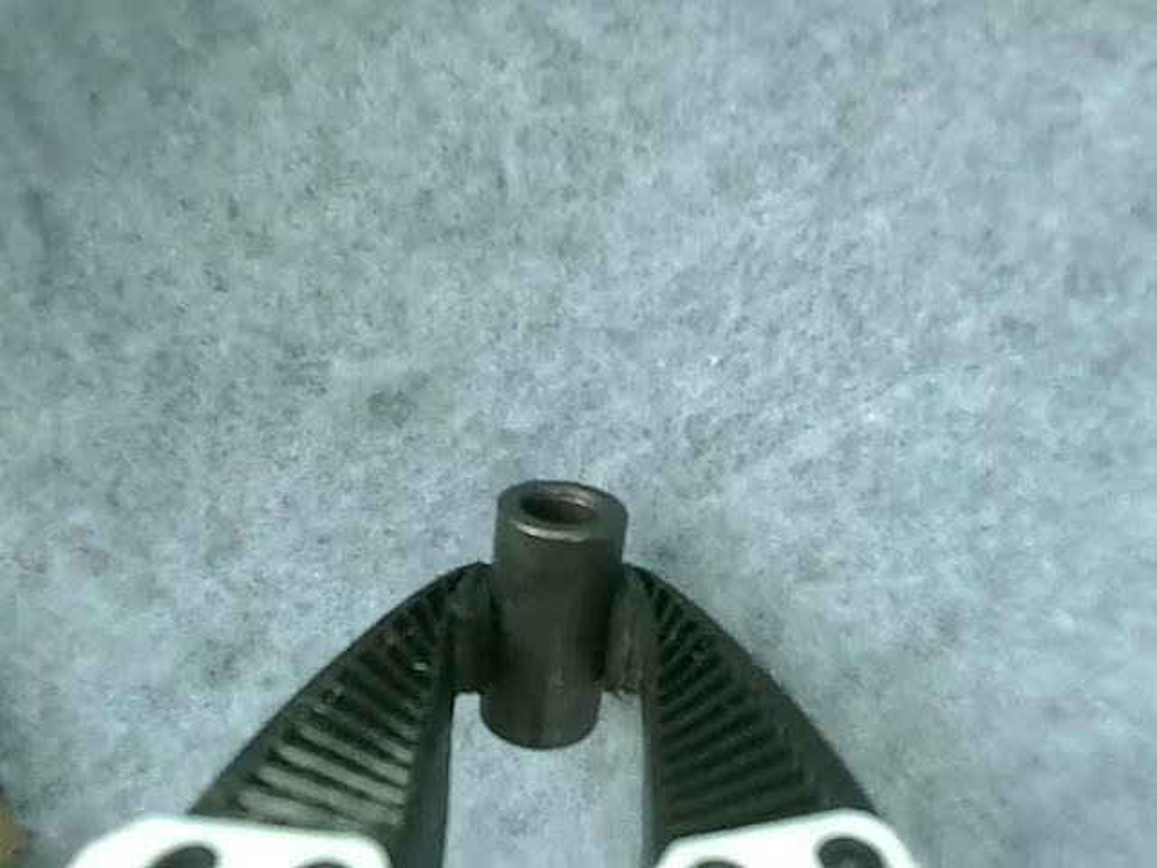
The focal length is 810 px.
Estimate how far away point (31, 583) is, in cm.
15.5
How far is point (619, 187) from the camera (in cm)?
13.2
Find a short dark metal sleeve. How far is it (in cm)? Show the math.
Location: (555, 577)
Endpoints: (545, 748), (564, 483)
Apparent span = √((564 − 545)² + (748 − 483)²) = 266 px
Real span ≈ 3.8 cm
Depth = focal length × real span ÷ apparent span = 810 × 3.8 ÷ 266 = 11.6 cm
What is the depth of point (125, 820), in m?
0.16
